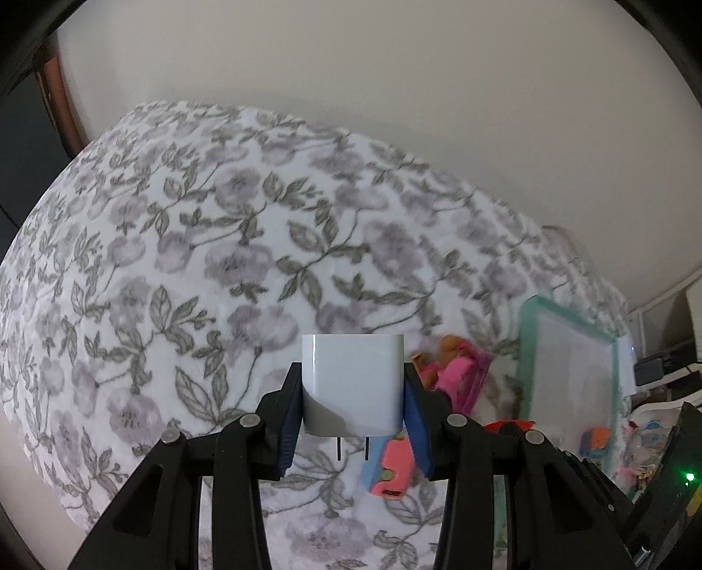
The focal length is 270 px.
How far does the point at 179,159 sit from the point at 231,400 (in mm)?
356

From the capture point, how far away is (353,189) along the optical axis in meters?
0.32

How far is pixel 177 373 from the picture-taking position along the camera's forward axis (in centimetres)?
20.6

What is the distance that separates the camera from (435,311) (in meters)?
0.27

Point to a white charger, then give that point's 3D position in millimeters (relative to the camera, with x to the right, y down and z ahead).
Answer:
(352, 386), at (1, 32, 98)

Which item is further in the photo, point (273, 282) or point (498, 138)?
point (498, 138)

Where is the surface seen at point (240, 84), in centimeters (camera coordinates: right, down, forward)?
(-20.9, -41.4, 35.8)

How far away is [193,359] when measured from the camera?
214 mm

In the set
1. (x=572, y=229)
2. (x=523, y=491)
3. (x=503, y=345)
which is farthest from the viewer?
(x=572, y=229)

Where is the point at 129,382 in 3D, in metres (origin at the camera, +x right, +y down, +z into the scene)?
(-0.217, 0.080, 0.190)

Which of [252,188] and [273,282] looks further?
[252,188]

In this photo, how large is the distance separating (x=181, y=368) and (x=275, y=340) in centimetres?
9.5

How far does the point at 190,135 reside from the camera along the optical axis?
1.098 ft

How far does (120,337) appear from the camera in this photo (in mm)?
204

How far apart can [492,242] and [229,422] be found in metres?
0.37

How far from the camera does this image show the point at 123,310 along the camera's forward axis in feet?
0.70

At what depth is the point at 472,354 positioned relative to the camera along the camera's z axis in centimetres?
22.1

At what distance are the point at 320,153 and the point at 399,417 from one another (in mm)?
360
